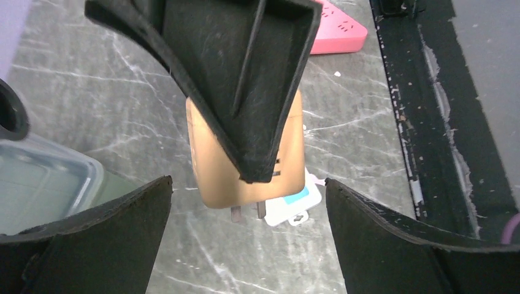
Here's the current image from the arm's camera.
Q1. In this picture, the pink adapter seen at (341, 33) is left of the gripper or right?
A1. Right

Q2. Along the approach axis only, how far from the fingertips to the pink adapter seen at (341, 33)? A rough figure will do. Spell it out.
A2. Thirty-one centimetres

